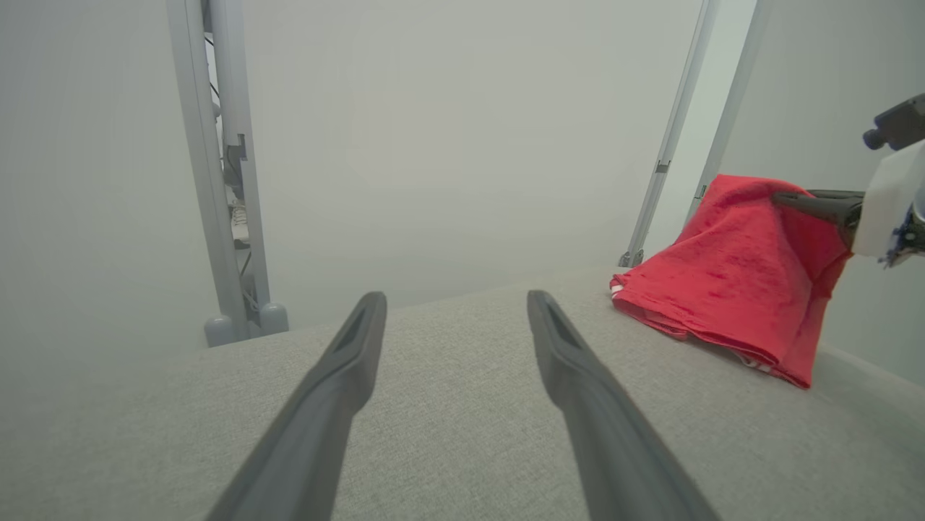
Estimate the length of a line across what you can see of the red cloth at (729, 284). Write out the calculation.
Actual size ≈ 17.8 cm
Edges: (707, 341), (771, 180)
Size in the image = √((771 − 707)² + (341 − 180)²) = 173 px
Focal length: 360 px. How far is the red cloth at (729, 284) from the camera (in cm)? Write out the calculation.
Depth = focal length × actual size / size in the image = 360 × 17.8 / 173 = 37.0 cm
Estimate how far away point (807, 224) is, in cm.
32.2
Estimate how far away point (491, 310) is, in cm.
39.2
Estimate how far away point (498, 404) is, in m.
0.243
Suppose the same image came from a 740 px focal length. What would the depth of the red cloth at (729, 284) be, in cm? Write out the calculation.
Depth = focal length × actual size / size in the image = 740 × 17.8 / 173 = 76.1 cm
